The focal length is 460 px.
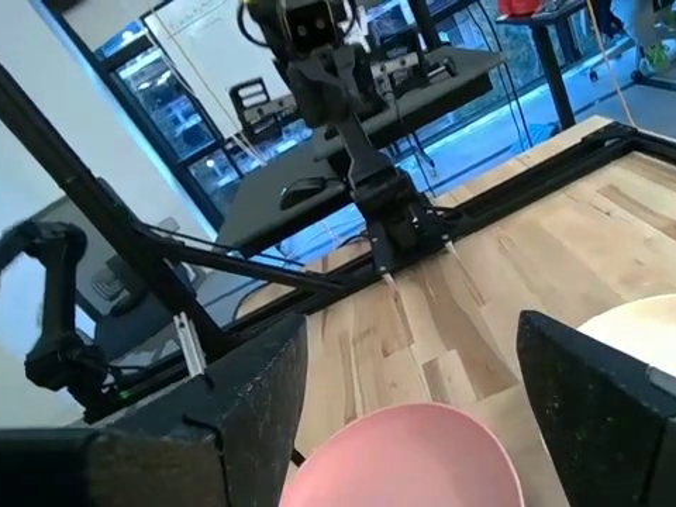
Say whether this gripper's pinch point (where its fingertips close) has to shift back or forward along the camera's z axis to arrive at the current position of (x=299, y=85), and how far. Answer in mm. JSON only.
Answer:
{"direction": "forward", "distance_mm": 304}

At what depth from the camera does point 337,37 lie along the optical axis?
0.43m

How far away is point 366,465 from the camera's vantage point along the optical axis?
1.179 feet

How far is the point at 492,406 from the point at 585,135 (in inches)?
22.39

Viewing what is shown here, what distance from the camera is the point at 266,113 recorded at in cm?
43.7

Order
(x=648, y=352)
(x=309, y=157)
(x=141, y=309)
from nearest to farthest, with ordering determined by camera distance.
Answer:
(x=648, y=352)
(x=309, y=157)
(x=141, y=309)

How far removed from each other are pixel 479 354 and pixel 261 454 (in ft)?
1.52

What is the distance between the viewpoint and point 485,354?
1.618 feet

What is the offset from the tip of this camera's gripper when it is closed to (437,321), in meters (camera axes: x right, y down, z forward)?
(0.110, 0.069, 0.472)

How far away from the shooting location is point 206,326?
2.534 ft

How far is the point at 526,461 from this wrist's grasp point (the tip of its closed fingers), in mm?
282

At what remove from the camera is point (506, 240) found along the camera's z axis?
65.1 centimetres

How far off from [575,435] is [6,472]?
8.0 cm

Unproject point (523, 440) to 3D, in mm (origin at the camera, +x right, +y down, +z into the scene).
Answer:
(142, 143, 339)

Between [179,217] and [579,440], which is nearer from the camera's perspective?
[579,440]

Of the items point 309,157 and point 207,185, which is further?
point 207,185

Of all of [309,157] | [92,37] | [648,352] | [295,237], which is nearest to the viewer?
[648,352]

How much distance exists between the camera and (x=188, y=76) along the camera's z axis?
10.579 feet

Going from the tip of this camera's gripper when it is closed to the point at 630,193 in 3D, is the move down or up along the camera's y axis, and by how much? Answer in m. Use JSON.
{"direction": "up", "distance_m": 0.100}

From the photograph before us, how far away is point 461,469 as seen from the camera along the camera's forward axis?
0.31m

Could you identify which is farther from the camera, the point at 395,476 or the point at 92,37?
the point at 92,37

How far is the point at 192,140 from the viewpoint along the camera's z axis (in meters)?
3.44

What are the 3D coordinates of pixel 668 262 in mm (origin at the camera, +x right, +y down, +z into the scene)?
(353, 10, 462)

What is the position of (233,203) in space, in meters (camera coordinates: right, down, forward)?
(-0.313, -0.150, 1.407)

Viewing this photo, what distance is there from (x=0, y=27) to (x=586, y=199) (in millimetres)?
3519

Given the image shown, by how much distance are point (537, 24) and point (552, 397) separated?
2.82 m

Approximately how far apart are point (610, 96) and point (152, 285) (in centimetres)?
344.4
